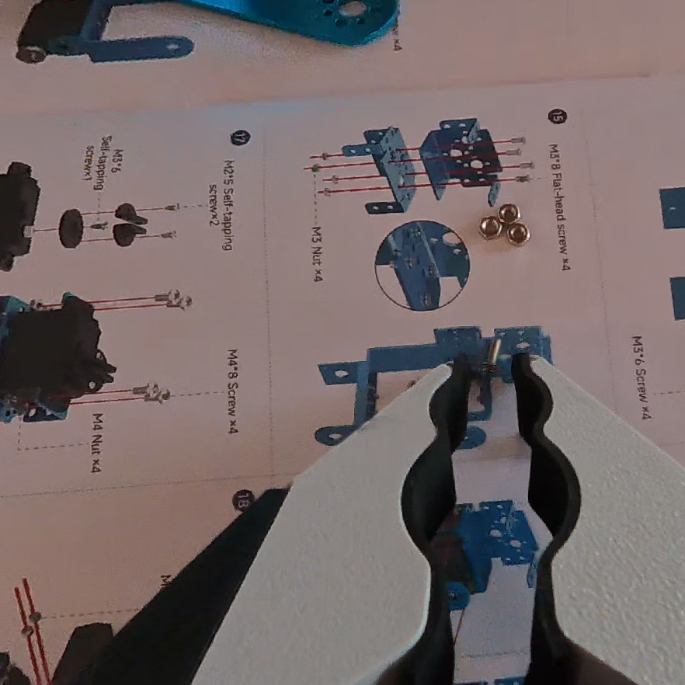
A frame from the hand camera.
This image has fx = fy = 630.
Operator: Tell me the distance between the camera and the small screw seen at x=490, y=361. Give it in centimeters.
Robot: 15.2 centimeters.
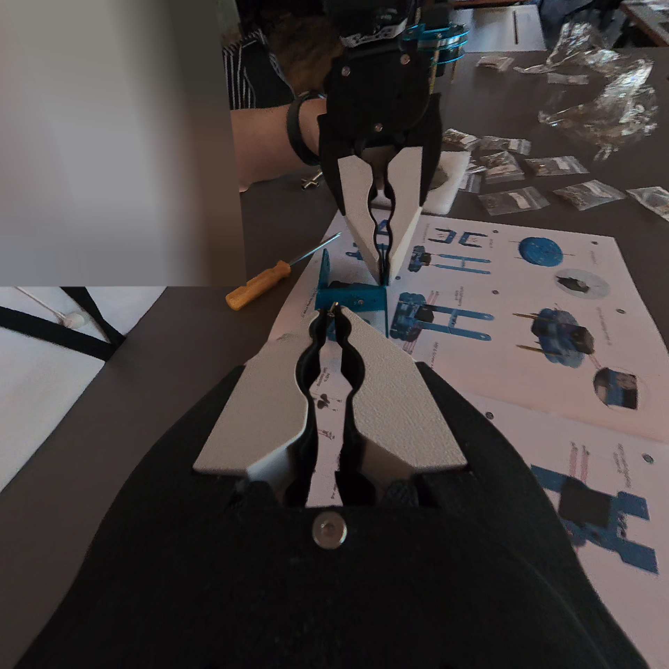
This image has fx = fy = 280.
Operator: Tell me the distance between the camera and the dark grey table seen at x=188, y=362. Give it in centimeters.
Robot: 24.0 centimeters.
